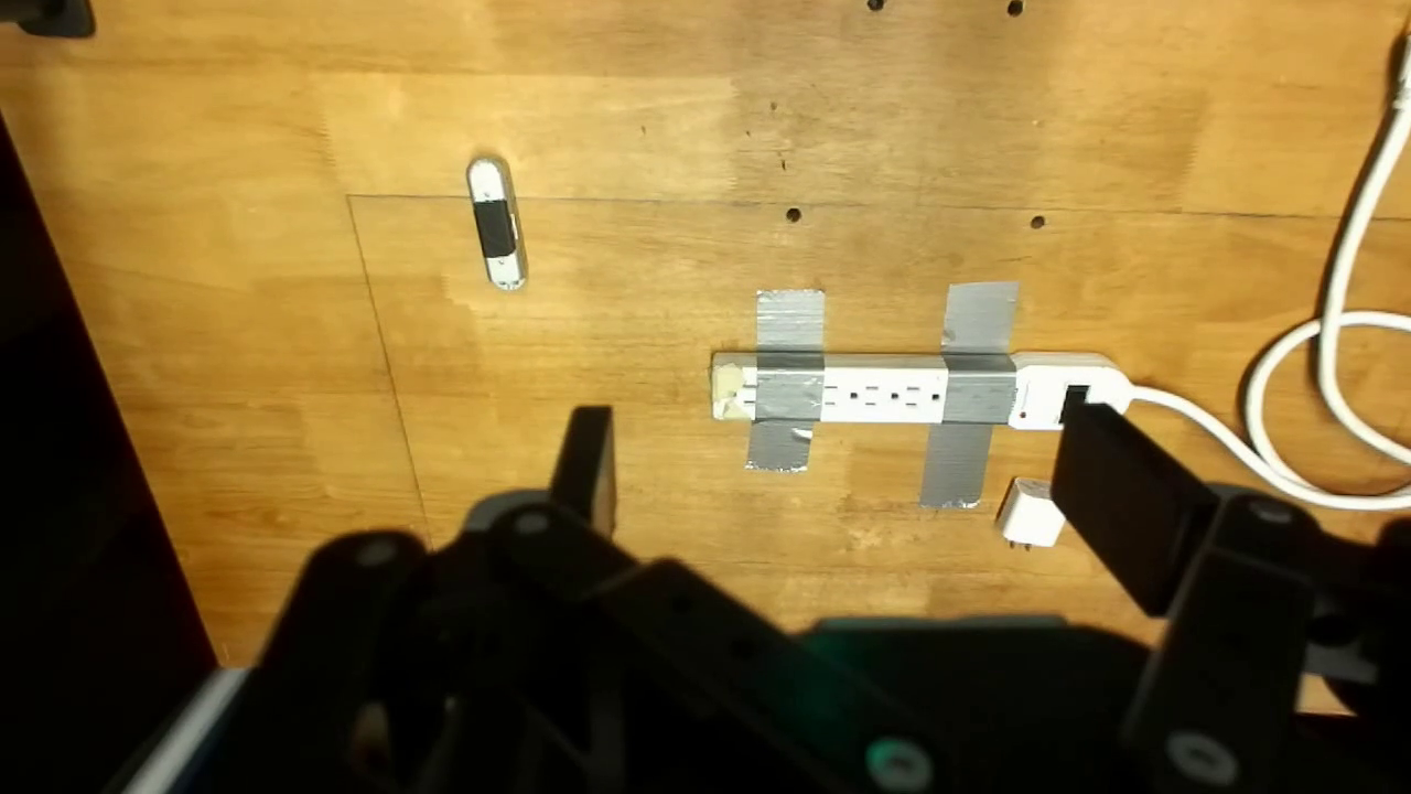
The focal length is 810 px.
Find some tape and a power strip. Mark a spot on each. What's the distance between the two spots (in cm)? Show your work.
Tape: at (786, 307), depth: about 57.4 cm
Power strip: at (884, 389), depth: about 57.0 cm
Gap in the image plane: about 9.1 cm
Depth gap = 57.4 - 57.0 = 0.4 cm
Straight-line distance = sqrt(gap in the image plane^2 + depth gap^2) = sqrt(9.1^2 + 0.4^2) = 9.1 cm
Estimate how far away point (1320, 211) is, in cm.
51.7
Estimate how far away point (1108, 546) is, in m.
0.142
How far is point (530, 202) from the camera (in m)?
0.552
